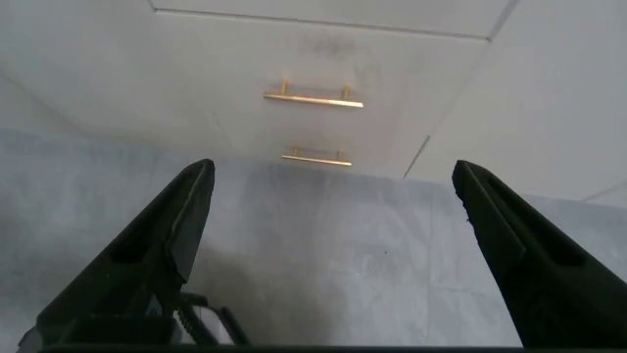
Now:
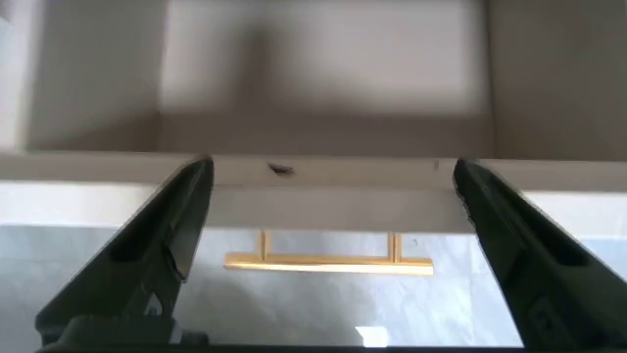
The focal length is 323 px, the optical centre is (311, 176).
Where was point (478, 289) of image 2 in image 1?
[435, 298]
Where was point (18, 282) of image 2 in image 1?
[71, 244]
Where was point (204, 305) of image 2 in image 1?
[209, 281]
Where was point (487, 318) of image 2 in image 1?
[442, 325]
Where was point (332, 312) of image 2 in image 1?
[311, 301]
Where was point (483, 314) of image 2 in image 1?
[439, 320]
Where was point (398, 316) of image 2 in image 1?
[366, 313]
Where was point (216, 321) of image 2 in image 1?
[215, 296]
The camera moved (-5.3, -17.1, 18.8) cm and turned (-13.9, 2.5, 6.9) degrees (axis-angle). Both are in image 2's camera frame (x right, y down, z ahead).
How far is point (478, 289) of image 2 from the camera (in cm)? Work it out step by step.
Match in image 1: (435, 298)
Lens distortion: small
Corrected for the turn = (435, 298) rotated by (13.9, -2.5, -6.9) degrees = (421, 200)
Disparity in y = 200 - 289 = -89 px
Pixels from centre = 200 - 176 = 24 px
Depth = (focal length · move down - pixels from centre · move ahead) / disparity = (323 · (-17.1) - 24 · 18.8) / (-89) = (-5523.3 - 451.2) / (-89) = -5974.5 / (-89) = 67.1 cm
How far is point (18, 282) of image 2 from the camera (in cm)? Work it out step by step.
Match in image 1: (71, 244)
Lens distortion: small
Corrected for the turn = (71, 244) rotated by (13.9, -2.5, -6.9) degrees = (62, 195)
Disparity in y = 195 - 282 = -87 px
Pixels from centre = 195 - 176 = 19 px
Depth = (focal length · move down - pixels from centre · move ahead) / disparity = (323 · (-17.1) - 19 · 18.8) / (-87) = (-5523.3 - 357.2) / (-87) = -5880.5 / (-87) = 67.6 cm
